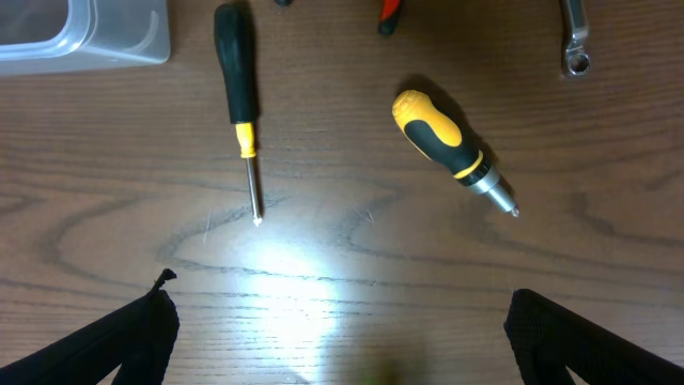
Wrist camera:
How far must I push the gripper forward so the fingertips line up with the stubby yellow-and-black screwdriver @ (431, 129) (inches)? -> 5.5 in
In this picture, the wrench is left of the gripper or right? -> right
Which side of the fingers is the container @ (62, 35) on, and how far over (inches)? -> left by 4.7 in
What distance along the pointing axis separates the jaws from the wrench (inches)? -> 6.8 in
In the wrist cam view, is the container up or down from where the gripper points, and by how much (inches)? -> up by 2.8 in
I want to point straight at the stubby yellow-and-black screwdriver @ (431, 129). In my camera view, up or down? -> up
